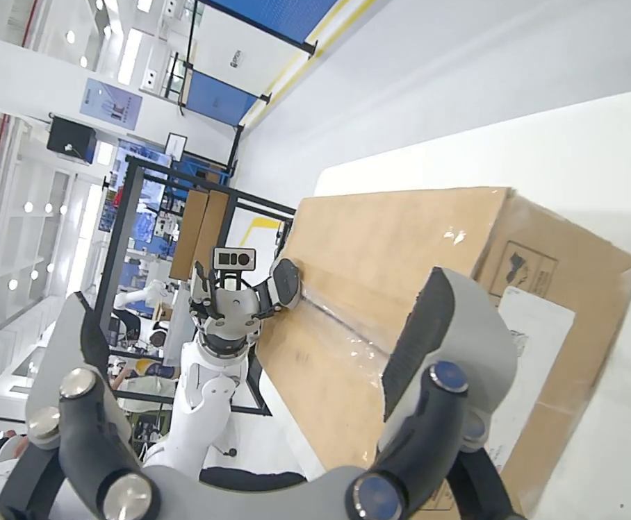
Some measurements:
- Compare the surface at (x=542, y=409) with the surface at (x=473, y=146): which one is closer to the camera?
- The surface at (x=542, y=409)
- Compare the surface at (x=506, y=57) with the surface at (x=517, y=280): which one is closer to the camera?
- The surface at (x=517, y=280)
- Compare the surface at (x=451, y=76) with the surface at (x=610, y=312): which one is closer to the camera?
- The surface at (x=610, y=312)
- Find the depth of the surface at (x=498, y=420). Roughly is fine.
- 24 centimetres
